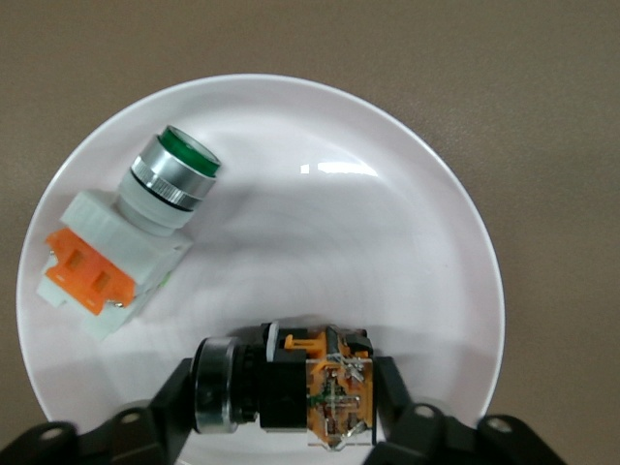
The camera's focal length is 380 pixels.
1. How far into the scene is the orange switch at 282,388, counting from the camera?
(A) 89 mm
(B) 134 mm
(B)
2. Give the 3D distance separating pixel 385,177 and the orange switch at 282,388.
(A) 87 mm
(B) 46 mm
(A)
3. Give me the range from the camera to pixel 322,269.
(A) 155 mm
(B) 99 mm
(A)
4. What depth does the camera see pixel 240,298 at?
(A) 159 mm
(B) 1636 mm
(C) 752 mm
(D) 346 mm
(A)
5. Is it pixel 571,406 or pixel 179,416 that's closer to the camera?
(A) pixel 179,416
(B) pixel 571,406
(A)
